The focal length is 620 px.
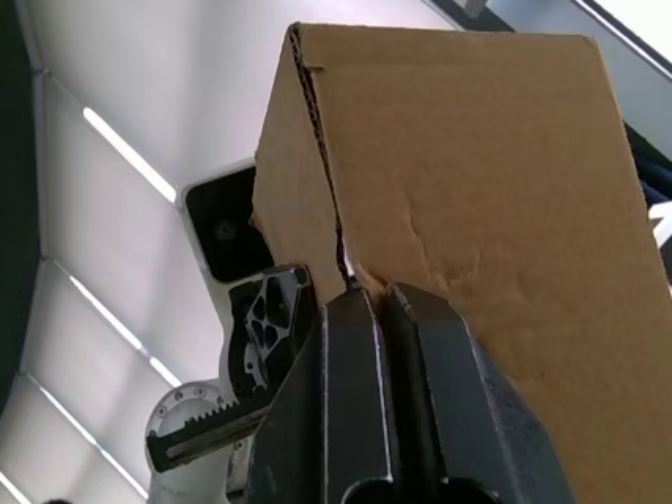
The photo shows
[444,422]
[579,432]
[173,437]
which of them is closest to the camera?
[444,422]

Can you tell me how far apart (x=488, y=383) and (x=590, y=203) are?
66mm

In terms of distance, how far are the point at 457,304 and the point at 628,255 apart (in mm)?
40

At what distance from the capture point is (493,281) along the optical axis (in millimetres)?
113

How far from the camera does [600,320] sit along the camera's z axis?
11.7cm

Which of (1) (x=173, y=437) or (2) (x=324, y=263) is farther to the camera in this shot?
(1) (x=173, y=437)

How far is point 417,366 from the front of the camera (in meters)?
0.073

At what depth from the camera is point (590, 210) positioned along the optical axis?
121 mm

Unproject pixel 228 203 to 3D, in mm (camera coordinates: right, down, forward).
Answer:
(-40, -18, 234)

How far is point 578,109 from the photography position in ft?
0.410

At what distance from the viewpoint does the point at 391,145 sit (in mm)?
112

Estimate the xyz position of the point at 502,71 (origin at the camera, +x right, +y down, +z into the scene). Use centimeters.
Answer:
(3.3, -3.6, 12.2)

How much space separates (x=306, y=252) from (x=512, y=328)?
0.047 m

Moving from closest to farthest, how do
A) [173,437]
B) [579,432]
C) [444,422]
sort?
[444,422], [579,432], [173,437]

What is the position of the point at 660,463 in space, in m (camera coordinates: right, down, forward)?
(0.061, 0.040, 0.112)

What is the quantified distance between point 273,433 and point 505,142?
0.255 feet

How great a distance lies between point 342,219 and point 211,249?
134mm

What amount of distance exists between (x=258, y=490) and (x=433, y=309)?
37 mm

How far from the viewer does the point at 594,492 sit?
10.7 cm

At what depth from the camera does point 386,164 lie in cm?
11.1

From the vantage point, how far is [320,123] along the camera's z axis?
11.0cm

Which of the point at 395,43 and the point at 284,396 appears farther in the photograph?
the point at 395,43

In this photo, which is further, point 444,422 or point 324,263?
point 324,263
